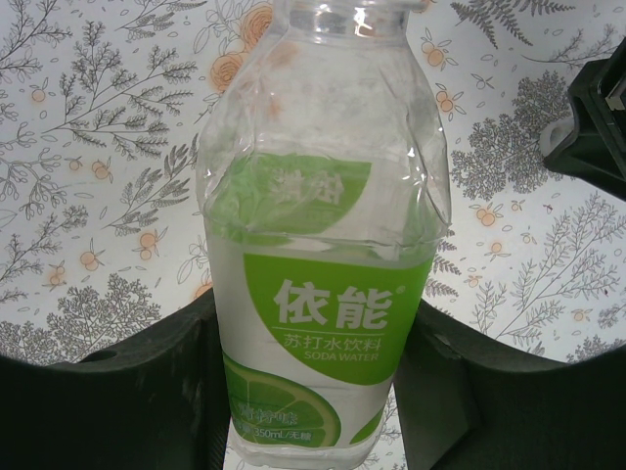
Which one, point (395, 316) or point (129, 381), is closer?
point (129, 381)

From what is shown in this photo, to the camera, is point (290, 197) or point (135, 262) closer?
point (290, 197)

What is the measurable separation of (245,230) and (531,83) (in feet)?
1.010

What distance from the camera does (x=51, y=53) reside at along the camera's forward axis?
0.275 metres

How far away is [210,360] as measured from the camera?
103mm

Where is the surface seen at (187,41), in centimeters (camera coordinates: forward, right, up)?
(28.0, -9.0, 14.3)

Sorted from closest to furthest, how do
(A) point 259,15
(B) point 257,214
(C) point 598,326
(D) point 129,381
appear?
1. (D) point 129,381
2. (B) point 257,214
3. (A) point 259,15
4. (C) point 598,326

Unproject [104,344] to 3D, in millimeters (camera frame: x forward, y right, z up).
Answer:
(299, -161, -85)

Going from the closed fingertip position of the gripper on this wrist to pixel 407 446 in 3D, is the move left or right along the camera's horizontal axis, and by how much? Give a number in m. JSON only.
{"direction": "right", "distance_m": 0.026}

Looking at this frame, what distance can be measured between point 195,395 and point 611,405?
0.081m

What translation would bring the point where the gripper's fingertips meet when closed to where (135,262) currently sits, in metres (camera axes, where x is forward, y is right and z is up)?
(0.145, -0.135, -0.002)

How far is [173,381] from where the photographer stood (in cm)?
7.8

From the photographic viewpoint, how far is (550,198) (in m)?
0.310

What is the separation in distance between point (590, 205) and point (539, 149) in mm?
65

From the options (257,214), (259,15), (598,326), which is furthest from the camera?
(598,326)

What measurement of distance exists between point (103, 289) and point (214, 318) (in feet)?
0.760

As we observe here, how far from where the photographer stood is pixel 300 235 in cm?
8.8

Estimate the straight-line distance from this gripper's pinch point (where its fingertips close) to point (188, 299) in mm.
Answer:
181

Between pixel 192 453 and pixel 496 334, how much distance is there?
0.297 m

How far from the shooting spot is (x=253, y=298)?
0.302ft

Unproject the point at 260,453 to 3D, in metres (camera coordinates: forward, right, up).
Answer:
(0.119, -0.015, -0.068)

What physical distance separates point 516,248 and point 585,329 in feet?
0.316

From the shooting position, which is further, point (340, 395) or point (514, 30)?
point (514, 30)

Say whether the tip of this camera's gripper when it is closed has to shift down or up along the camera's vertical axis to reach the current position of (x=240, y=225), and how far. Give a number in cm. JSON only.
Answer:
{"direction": "up", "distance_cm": 2.1}

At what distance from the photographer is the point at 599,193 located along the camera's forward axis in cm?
31.2

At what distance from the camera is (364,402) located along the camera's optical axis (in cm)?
10.8

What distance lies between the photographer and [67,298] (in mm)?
294
